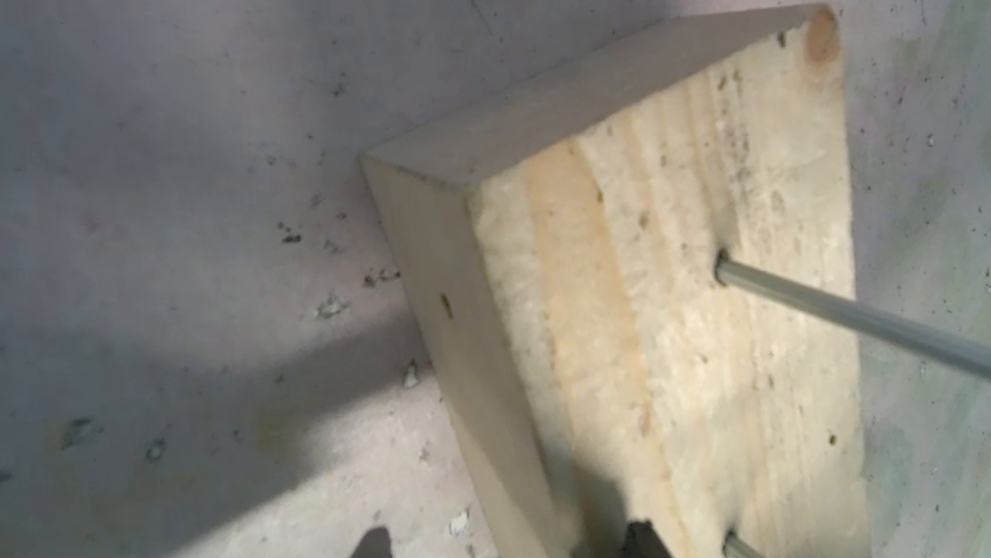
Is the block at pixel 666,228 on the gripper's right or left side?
right
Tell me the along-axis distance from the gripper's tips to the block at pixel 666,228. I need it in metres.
0.017 m
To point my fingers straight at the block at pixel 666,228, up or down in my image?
up
